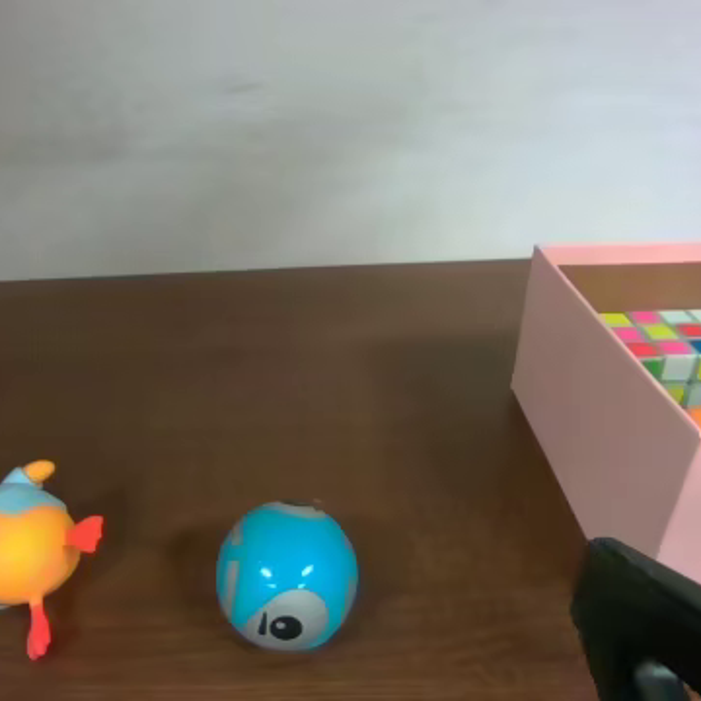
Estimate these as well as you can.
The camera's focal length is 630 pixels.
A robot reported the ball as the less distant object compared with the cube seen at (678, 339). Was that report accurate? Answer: yes
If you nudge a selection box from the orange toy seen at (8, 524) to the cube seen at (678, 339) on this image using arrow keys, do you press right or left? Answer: right
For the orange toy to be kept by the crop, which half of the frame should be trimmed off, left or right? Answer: right
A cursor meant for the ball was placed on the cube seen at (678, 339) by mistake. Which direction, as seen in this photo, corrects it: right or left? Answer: left
